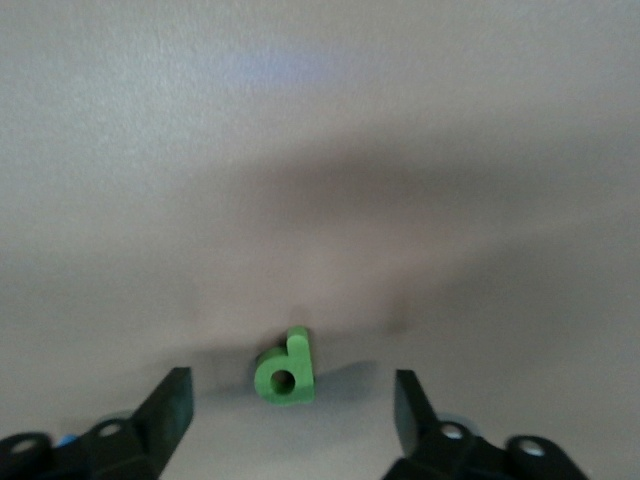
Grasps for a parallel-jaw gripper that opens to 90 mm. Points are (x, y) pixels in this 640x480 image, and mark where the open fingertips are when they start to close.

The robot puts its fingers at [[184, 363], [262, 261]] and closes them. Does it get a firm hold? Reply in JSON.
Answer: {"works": false, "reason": "misses"}

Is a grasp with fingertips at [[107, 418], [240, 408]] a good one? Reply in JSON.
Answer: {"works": false, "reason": "misses"}

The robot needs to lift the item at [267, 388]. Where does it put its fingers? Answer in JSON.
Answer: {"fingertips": [[230, 369], [338, 356]]}

